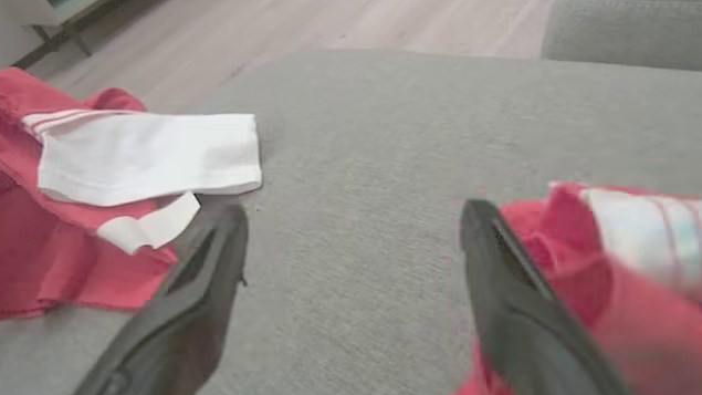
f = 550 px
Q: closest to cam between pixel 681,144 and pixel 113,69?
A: pixel 681,144
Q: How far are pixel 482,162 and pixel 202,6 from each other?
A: approx. 182.1 centimetres
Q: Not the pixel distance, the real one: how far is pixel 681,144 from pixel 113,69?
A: approx. 179.2 centimetres
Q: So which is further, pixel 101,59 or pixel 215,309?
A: pixel 101,59
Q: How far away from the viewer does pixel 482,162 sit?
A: approx. 27.6 centimetres
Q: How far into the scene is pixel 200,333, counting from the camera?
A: approx. 8.3 centimetres
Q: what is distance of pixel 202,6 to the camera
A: approx. 187.3 centimetres
